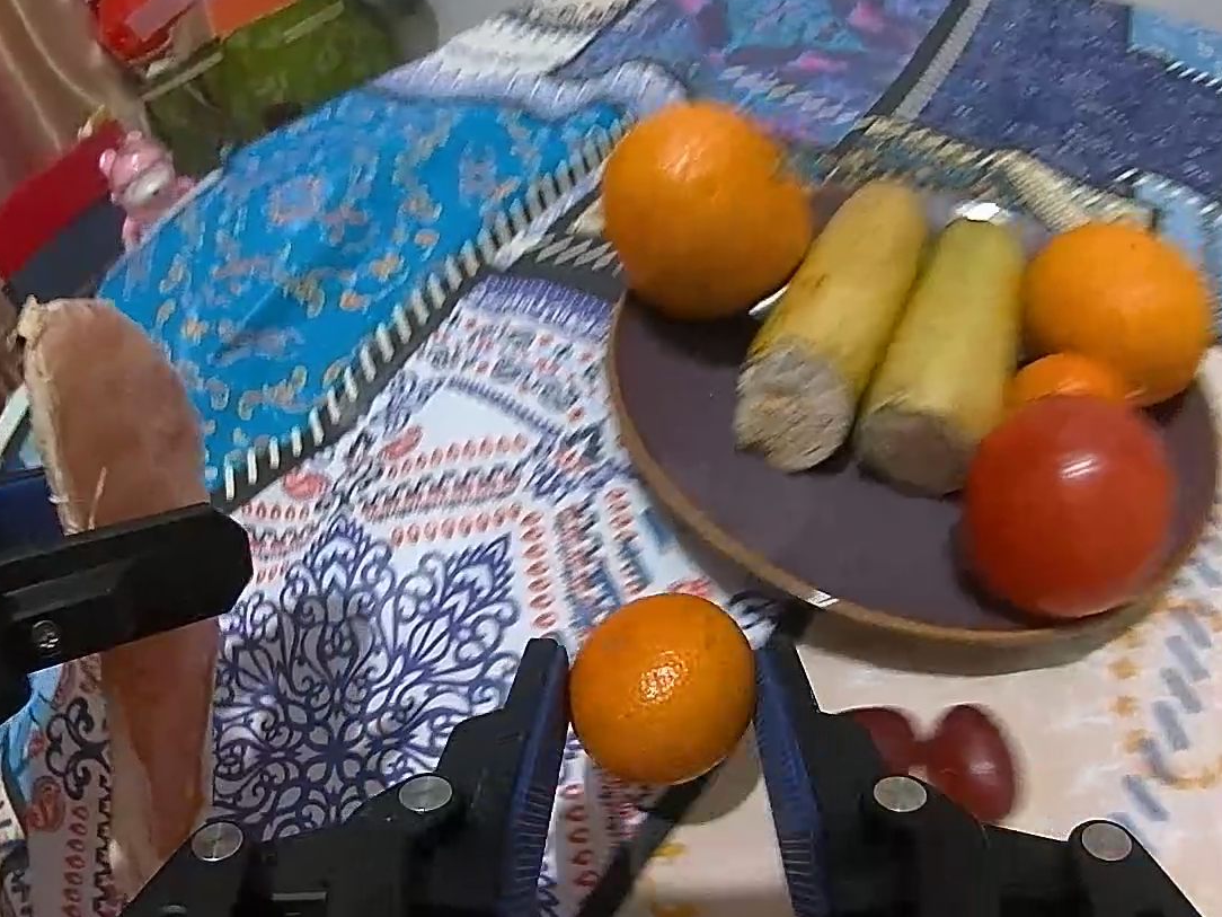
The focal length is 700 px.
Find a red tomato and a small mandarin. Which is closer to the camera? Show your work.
Red tomato: at (1070, 504), depth ≈ 11.8 cm
Small mandarin: at (664, 690), depth ≈ 9.7 cm
Comparison: 9.7 < 11.8
Closer: small mandarin
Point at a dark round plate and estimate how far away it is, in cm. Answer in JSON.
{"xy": [788, 527], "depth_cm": 16.5}
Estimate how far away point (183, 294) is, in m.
0.27
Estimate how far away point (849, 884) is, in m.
0.06
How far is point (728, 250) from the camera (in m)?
0.18
